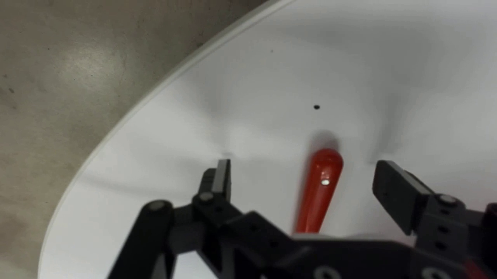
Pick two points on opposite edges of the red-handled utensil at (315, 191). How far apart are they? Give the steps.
Physical size: about 1.7 cm
Edge pixels: (303, 188), (332, 195)
Apparent size = sqrt((332 - 303)^2 + (195 - 188)^2) = 30 px
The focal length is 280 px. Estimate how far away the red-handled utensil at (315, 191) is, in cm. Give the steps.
Depth = focal length * physical size / apparent size = 280 * 1.7 / 30 = 15.9 cm
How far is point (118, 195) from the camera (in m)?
0.187
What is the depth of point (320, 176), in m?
0.154
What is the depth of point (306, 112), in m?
0.149
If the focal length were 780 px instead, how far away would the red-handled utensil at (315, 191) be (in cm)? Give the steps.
Depth = focal length * physical size / apparent size = 780 * 1.7 / 30 = 44.2 cm
